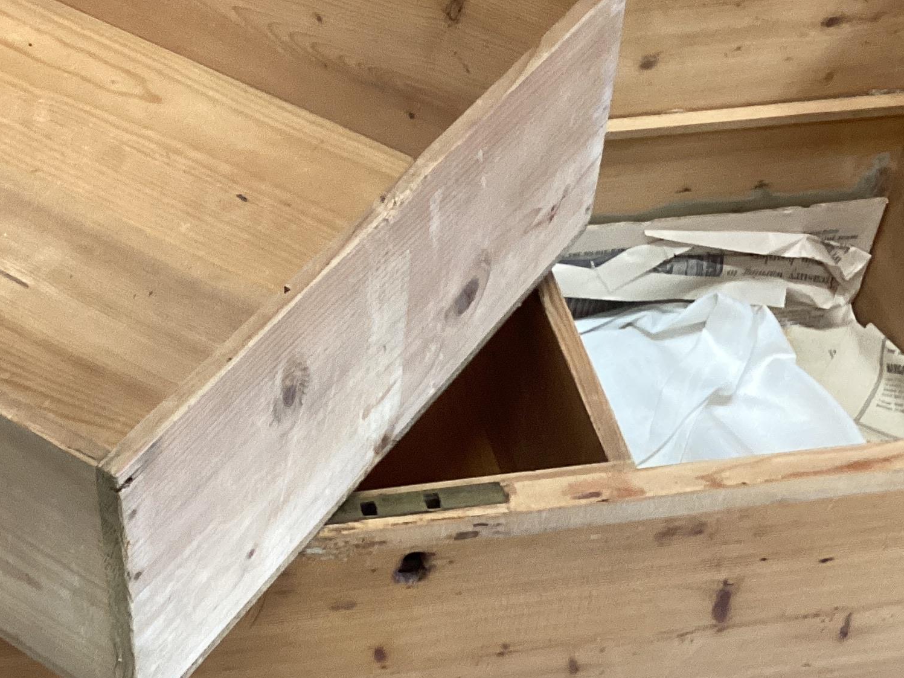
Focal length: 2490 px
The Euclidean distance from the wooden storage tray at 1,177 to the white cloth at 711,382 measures 50.4cm.
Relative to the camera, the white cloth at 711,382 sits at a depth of 149.4cm.
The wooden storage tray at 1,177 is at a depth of 120.1cm.
